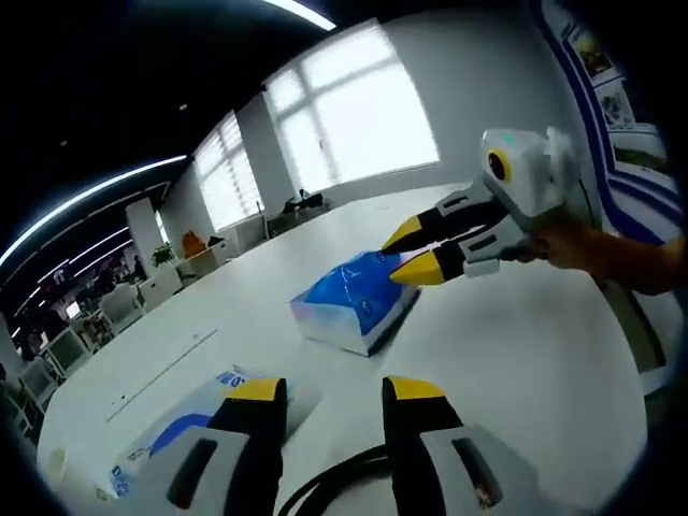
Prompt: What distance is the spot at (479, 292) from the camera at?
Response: I'd estimate 234 mm.

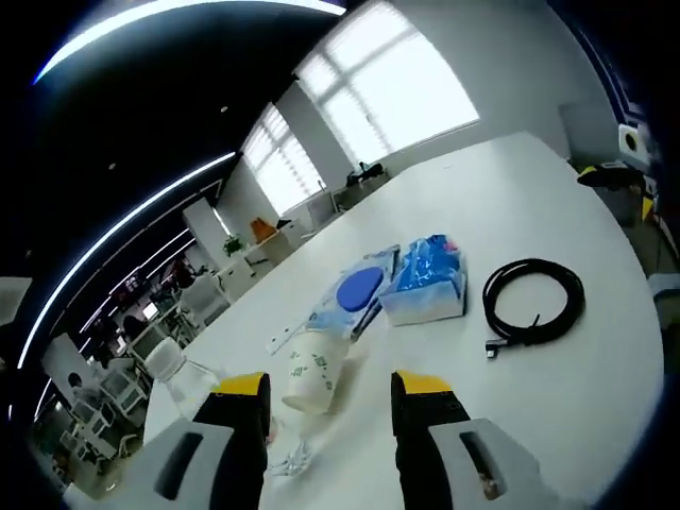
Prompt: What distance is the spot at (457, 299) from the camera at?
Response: I'd estimate 227 mm.

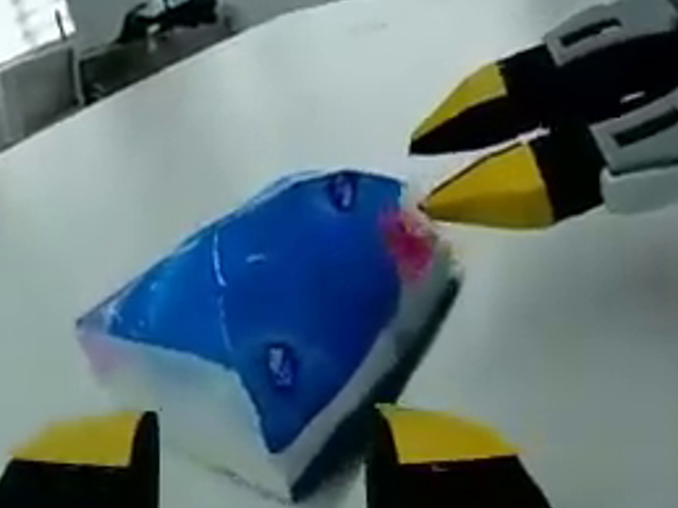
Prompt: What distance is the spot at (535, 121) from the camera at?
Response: I'd estimate 204 mm.

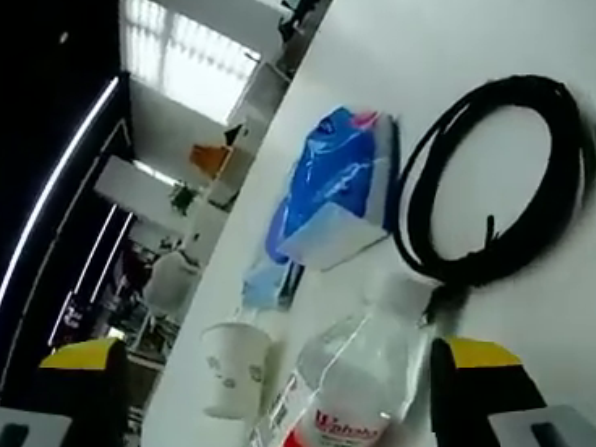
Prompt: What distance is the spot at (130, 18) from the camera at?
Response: I'd estimate 3057 mm.

